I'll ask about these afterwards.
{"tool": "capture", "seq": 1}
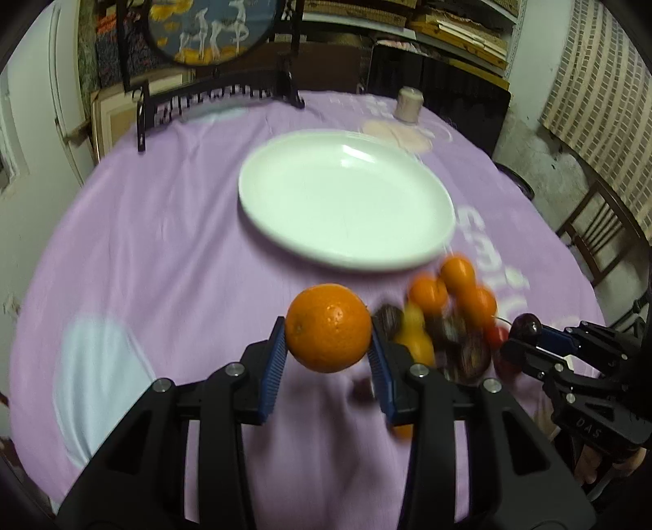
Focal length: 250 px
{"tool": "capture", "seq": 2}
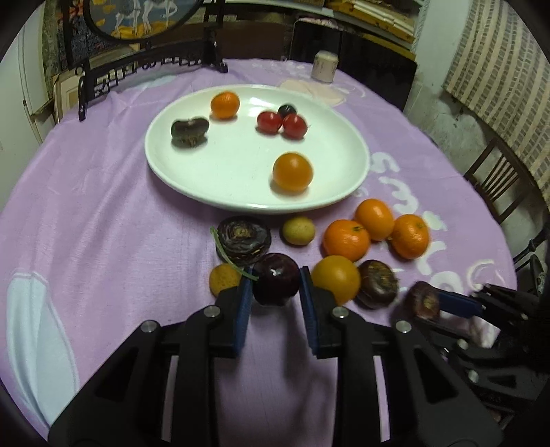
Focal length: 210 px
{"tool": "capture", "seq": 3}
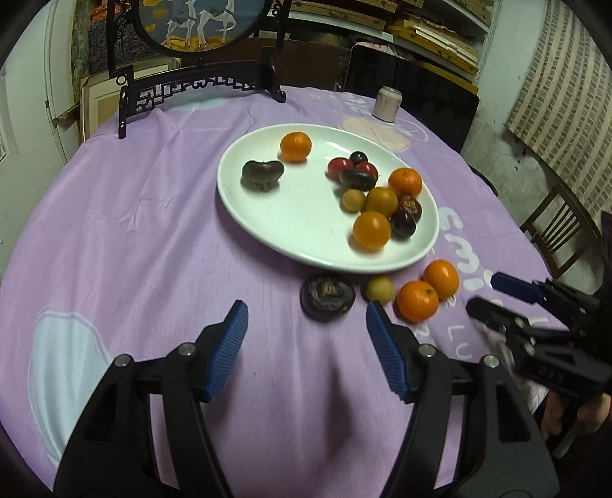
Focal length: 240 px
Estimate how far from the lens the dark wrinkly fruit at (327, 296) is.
Roughly 171 millimeters.
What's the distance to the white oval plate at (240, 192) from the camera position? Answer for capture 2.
Roughly 189 millimeters.
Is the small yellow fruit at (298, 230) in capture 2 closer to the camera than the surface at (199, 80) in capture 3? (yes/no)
Yes.
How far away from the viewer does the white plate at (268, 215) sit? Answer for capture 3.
Roughly 229 millimeters.
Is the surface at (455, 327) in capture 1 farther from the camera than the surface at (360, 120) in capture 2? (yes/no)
No.
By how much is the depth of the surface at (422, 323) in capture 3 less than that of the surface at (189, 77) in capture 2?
209 millimeters.
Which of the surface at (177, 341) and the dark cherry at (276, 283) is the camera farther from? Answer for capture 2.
The dark cherry at (276, 283).
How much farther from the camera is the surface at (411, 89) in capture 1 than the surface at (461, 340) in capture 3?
314 millimeters.
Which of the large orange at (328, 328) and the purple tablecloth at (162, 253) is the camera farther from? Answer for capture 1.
The purple tablecloth.
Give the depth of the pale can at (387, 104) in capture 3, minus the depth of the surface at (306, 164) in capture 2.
314 millimeters.
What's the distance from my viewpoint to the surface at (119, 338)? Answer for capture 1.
Roughly 152 millimeters.
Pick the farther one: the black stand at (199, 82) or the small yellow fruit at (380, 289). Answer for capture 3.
The black stand.
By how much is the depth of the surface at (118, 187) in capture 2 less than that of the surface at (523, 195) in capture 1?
223 millimeters.
